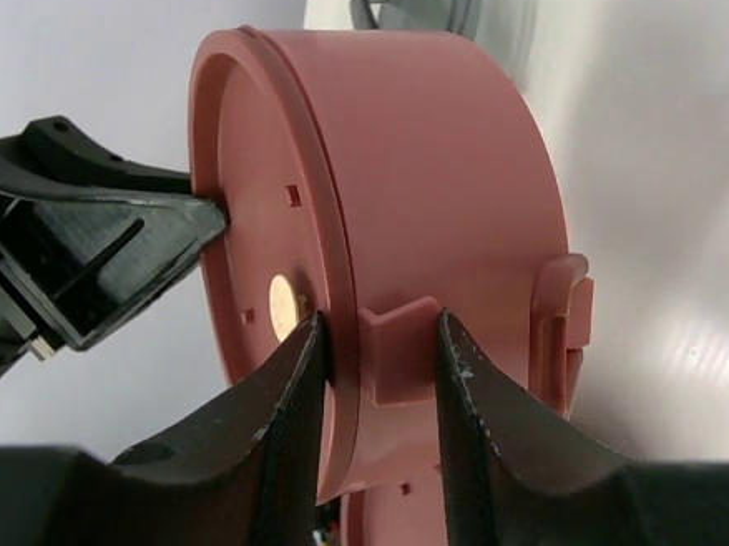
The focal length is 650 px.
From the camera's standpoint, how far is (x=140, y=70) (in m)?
0.662

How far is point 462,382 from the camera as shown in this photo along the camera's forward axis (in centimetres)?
10.5

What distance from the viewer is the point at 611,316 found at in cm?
29.9

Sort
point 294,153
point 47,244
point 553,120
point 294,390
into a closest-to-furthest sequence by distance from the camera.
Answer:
point 294,390 → point 294,153 → point 47,244 → point 553,120

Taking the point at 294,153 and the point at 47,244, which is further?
the point at 47,244

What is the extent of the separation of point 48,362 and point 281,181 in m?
0.704

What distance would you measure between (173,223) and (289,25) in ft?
1.665

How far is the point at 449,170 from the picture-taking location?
151mm

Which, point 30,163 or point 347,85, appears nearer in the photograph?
point 347,85

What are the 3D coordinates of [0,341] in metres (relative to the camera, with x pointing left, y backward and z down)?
(0.168, -0.310, 0.031)

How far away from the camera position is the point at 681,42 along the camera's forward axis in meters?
0.253

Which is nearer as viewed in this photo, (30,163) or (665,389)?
(665,389)

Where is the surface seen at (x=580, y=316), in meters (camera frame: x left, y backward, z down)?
(-0.054, -0.160, 0.011)

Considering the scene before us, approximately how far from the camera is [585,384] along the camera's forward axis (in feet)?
1.047

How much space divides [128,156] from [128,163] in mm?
433

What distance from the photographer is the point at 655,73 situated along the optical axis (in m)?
0.266

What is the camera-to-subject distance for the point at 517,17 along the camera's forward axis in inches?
13.58

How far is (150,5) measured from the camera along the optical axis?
635 millimetres

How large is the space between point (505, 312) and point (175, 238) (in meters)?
0.151

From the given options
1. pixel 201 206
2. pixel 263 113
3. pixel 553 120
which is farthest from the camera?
pixel 553 120

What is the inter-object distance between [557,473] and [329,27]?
56.8 centimetres

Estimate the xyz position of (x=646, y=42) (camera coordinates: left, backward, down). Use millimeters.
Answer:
(-122, -269, -100)

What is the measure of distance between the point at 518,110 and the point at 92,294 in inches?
7.67
